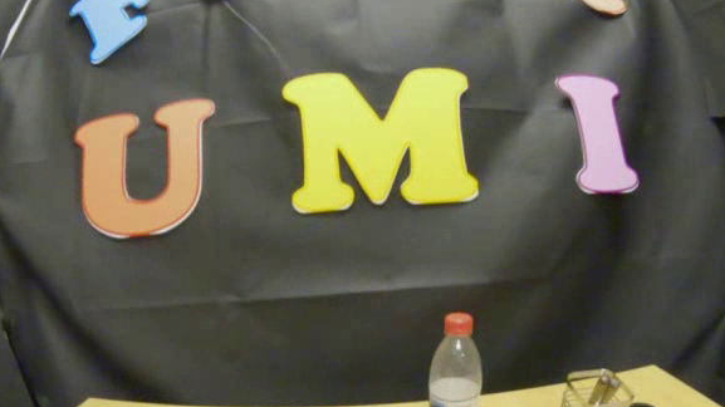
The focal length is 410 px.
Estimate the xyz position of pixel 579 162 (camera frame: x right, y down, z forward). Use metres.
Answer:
(0.454, -0.122, 0.769)

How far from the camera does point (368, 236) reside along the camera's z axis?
0.748 metres

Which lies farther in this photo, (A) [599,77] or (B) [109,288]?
(A) [599,77]

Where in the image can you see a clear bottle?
(454,392)

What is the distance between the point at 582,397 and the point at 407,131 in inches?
23.68

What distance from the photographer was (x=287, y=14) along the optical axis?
30.93 inches

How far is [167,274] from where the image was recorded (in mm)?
713

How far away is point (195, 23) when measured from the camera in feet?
2.552

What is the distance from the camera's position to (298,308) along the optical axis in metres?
0.722

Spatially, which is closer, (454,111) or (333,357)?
(333,357)

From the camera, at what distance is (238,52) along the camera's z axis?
2.545 feet

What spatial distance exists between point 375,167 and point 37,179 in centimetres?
75.2

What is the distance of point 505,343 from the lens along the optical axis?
73.8 cm

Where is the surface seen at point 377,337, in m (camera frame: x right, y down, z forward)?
(0.029, 0.287, 0.724)

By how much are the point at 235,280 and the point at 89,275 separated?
0.333 meters

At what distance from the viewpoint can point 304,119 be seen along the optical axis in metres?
0.766

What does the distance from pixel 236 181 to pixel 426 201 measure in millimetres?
360
